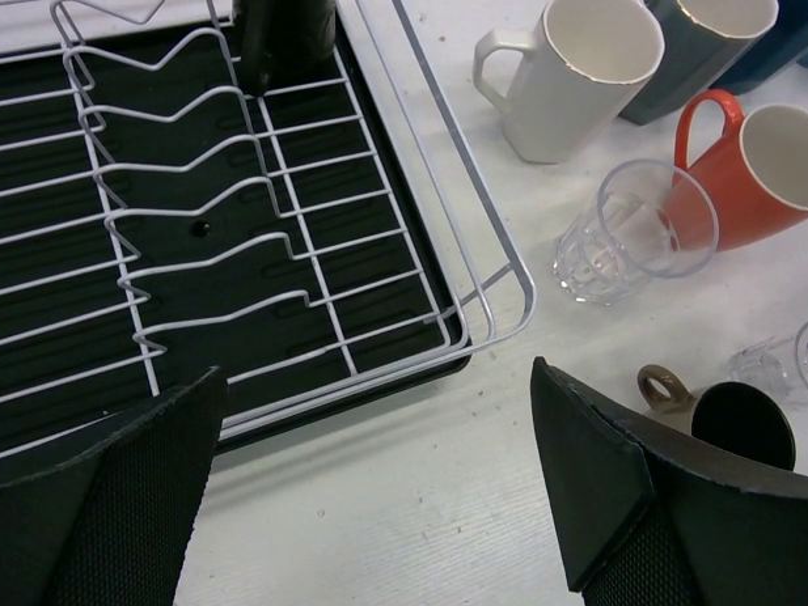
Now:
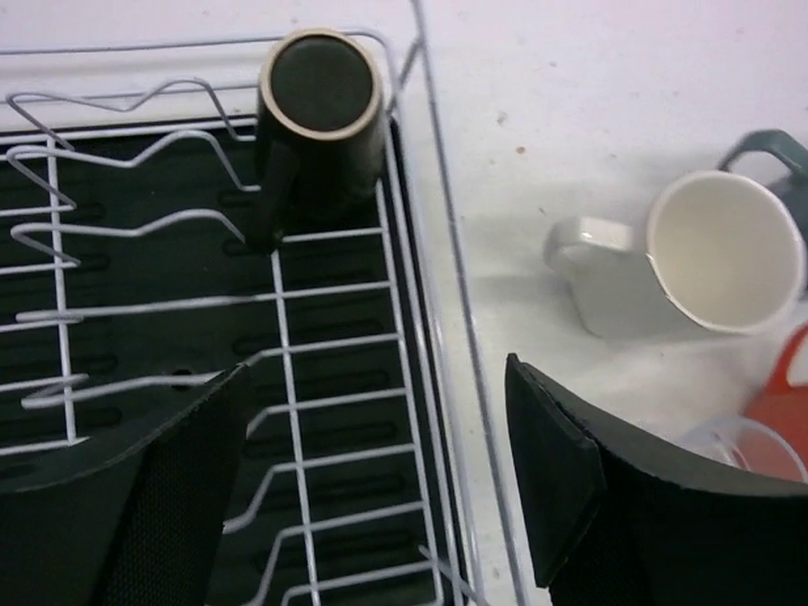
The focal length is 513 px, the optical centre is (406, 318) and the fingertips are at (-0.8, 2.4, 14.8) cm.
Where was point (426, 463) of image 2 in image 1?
[413, 241]
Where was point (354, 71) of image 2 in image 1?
out of view
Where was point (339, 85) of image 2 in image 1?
out of view
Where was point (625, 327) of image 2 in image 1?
[551, 136]
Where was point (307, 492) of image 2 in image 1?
[322, 273]
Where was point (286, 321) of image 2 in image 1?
[280, 150]
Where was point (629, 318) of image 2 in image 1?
[550, 119]
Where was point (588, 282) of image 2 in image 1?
[514, 101]
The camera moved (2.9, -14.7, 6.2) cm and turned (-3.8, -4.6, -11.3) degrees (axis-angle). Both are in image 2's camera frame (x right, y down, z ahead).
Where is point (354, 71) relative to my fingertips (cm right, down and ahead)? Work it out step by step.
In image 1: out of view, so can't triangulate
Depth ≈ 21.3 cm
Right of the camera ≈ -2.2 cm
Down from the camera ≈ -10.4 cm
From the fingertips = (right, down, depth) - fingertips = (-2.2, -10.4, 21.3) - (-0.8, 2.4, 14.8) = (-1.4, -12.8, 6.5) cm
Between the fingers? no
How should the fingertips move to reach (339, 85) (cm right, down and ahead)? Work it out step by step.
In image 1: out of view, so can't triangulate
Depth ≈ 21.1 cm
Right of the camera = (x - centre x) × depth / focal length = (339 - 406) × 21.1 / 513 = -2.8 cm
Down from the camera = (y - centre y) × depth / focal length = (85 - 318) × 21.1 / 513 = -9.6 cm
From the fingertips = (right, down, depth) - fingertips = (-2.8, -9.6, 21.1) - (-0.8, 2.4, 14.8) = (-2.0, -12.0, 6.3) cm
Between the fingers? no
